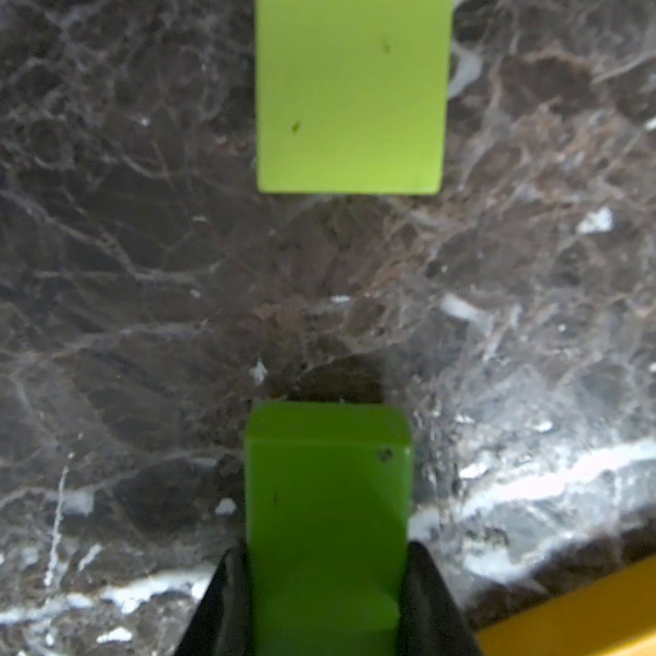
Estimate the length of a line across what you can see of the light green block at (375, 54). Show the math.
Physical size ≈ 2.9 cm
Edge pixels: (256, 54), (448, 54)
Apparent size = 448 − 256 = 192 px
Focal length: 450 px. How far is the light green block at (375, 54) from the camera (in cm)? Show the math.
Depth = focal length × physical size ÷ apparent size = 450 × 2.9 ÷ 192 = 6.8 cm
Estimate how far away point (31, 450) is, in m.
0.102
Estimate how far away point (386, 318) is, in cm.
9.2
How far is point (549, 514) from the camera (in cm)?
9.7
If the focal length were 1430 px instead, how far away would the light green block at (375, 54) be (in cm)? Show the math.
Depth = focal length × physical size ÷ apparent size = 1430 × 2.9 ÷ 192 = 21.6 cm
